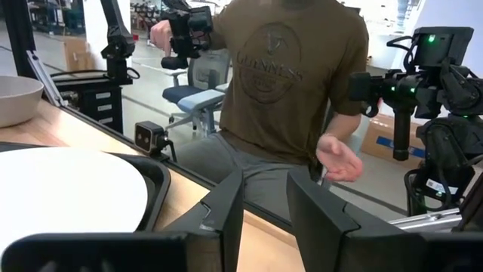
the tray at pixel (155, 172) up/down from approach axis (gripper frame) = 117 millimeters down.
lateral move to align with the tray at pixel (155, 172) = 143 millimeters left.
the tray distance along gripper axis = 228 millimeters.
